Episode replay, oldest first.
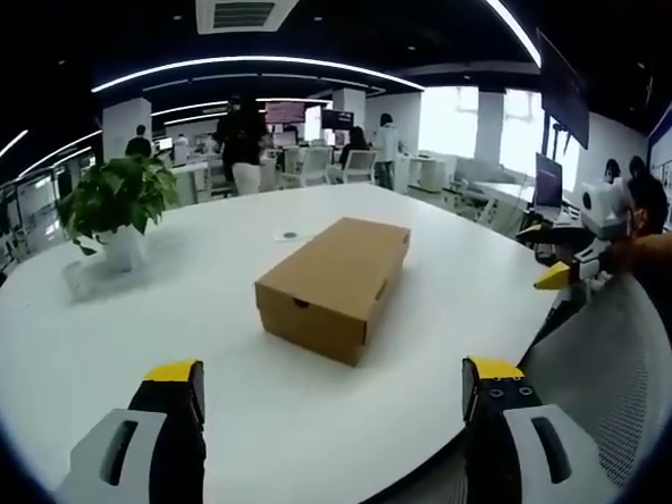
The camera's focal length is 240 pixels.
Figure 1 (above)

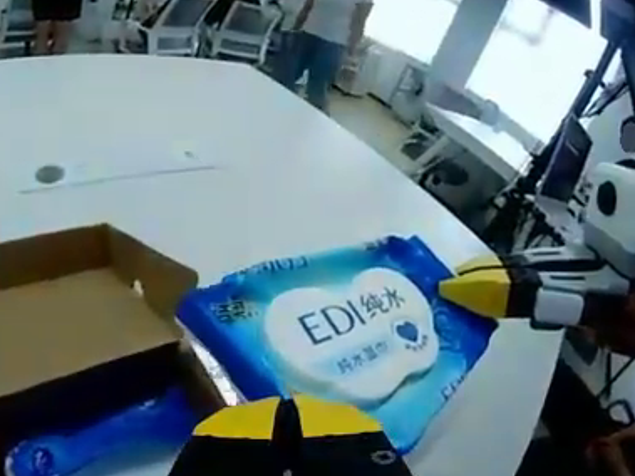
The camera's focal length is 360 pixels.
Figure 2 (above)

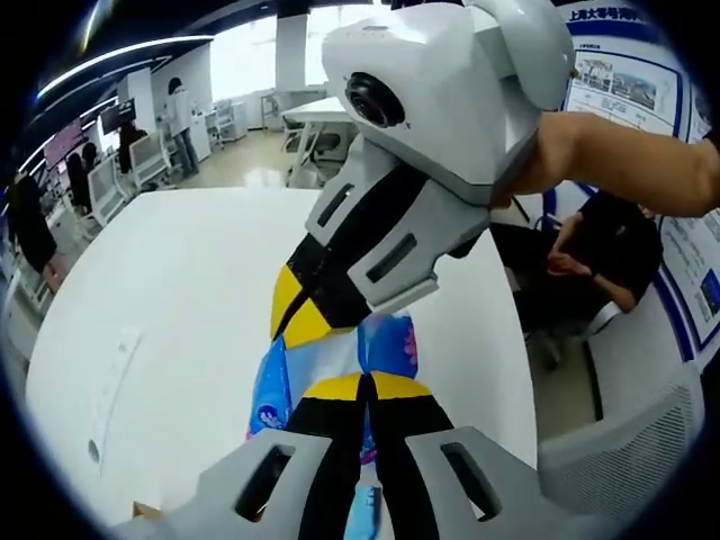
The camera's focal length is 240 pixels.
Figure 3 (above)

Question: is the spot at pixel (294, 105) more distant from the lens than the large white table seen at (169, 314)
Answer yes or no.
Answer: Yes

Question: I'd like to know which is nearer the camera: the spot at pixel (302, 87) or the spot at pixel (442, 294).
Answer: The spot at pixel (442, 294)

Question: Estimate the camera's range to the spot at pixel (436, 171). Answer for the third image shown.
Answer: About 80 millimetres

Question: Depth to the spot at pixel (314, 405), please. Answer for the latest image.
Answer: About 72 millimetres

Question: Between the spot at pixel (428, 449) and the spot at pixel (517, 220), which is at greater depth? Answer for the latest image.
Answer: The spot at pixel (517, 220)

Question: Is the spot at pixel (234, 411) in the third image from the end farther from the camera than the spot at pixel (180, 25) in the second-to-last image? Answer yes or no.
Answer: No

